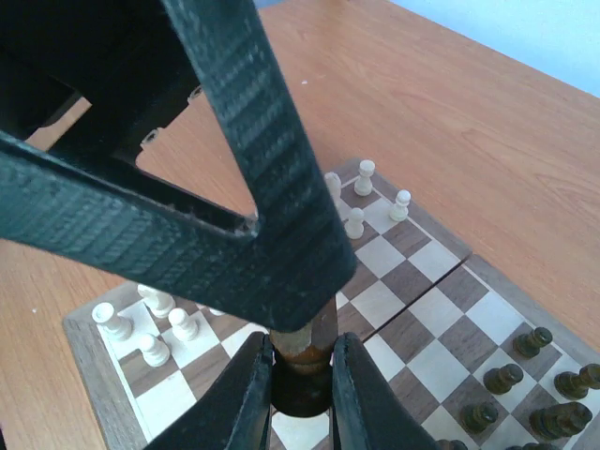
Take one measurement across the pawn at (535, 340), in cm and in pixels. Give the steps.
Real span ≈ 2.7 cm
Endpoints: (516, 351), (551, 333)
Span in pixels = √((551 − 516)² + (351 − 333)²) = 39 px
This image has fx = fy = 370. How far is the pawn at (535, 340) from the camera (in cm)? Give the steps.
Depth = focal length × real span ÷ span in pixels = 370 × 2.7 ÷ 39 = 25.6 cm
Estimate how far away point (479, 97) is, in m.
0.475
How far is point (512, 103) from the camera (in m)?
0.467
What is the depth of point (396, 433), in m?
0.051
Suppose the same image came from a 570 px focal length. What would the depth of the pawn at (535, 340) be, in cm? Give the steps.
Depth = focal length × real span ÷ span in pixels = 570 × 2.7 ÷ 39 = 39.5 cm
